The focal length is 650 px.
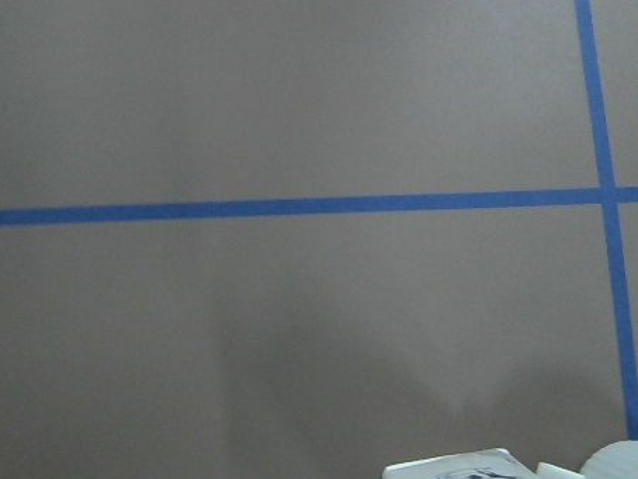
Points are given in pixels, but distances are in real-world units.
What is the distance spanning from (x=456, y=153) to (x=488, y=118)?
31 millimetres

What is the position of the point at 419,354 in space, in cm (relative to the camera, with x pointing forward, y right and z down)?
(38.7, 6.0, 6.8)

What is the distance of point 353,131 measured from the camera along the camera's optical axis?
407 millimetres

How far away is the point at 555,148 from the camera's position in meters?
0.405

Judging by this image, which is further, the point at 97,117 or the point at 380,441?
the point at 97,117

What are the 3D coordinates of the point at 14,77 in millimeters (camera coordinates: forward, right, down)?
(415, -191, -102)

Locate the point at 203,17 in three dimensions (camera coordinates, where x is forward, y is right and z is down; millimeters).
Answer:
(418, -74, -142)

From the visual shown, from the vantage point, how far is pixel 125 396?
38.5cm

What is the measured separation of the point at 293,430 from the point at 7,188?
0.743 ft

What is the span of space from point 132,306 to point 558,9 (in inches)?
12.91

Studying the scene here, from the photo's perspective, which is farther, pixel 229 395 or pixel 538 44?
pixel 538 44

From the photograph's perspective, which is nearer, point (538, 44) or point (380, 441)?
point (380, 441)

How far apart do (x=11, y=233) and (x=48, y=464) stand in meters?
0.137

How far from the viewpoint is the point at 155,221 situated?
399 mm

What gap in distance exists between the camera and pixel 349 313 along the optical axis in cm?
39.1

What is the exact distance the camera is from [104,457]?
38.0cm

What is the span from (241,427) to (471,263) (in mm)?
167

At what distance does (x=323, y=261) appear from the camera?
395 millimetres

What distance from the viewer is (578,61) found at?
16.25 inches

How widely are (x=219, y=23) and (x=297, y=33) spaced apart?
0.163 feet

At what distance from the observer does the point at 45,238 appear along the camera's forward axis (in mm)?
399
